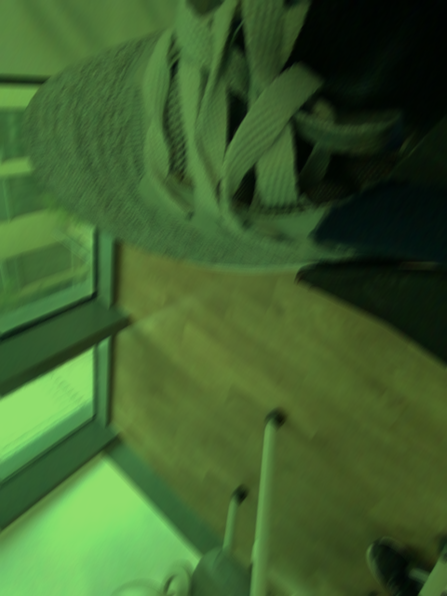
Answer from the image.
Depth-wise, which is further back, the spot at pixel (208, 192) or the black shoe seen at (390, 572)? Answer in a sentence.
The black shoe seen at (390, 572), it's more distant.
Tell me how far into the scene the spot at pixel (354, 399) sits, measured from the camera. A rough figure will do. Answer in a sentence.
The camera is 862 millimeters from the spot at pixel (354, 399).
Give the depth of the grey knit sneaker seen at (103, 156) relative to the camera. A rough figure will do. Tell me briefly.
116 millimeters from the camera.
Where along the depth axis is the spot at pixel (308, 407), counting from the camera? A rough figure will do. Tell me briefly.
About 968 millimeters.
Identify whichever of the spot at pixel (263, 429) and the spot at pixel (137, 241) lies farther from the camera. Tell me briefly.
The spot at pixel (263, 429).
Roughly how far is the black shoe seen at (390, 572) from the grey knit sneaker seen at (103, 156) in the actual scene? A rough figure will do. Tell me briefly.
~1209 millimeters
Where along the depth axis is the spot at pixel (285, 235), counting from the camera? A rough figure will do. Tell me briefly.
About 76 millimeters from the camera.
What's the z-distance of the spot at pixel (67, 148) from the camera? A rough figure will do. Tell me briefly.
Somewhere near 127 millimeters.
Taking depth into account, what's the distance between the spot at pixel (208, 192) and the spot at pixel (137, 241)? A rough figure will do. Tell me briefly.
Somewhere around 55 millimeters.
